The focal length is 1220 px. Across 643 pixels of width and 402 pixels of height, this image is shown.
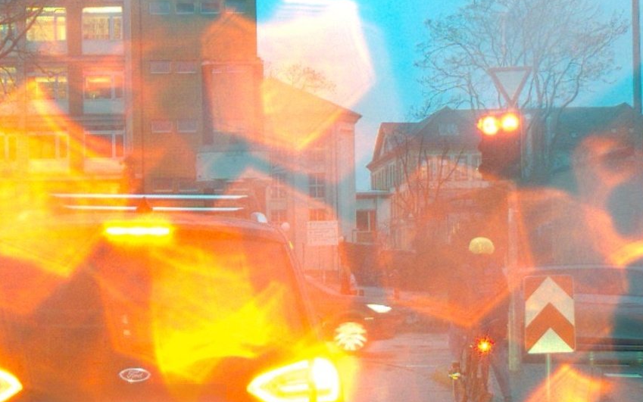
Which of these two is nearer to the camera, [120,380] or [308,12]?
[120,380]

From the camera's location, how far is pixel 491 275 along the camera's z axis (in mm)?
12629

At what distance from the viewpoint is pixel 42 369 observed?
4528 millimetres

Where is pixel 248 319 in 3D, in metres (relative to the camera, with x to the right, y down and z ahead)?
(-0.28, 0.43, 4.67)

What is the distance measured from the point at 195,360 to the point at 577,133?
38.4 feet

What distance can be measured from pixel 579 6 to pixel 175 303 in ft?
39.0

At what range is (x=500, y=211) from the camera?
1272 cm

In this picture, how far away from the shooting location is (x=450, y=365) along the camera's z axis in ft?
41.4

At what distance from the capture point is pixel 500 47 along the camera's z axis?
41.8 ft

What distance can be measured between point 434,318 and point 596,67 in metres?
2.90

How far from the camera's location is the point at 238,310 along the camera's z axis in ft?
15.5

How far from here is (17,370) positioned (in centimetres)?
465

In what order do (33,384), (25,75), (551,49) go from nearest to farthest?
(33,384)
(25,75)
(551,49)

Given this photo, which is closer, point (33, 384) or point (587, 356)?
point (33, 384)

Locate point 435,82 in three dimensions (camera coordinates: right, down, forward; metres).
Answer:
(1.45, -1.44, 15.89)

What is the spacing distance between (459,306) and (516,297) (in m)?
0.61

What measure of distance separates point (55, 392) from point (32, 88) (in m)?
8.49

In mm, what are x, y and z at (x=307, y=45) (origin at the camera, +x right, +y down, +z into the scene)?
(-179, -1903, 15882)

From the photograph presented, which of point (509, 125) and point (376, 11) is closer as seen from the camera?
point (509, 125)

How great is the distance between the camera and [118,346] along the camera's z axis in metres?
4.66

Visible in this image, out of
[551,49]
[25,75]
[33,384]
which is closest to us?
[33,384]

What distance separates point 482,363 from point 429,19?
16.3 feet

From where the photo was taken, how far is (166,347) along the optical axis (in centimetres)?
469
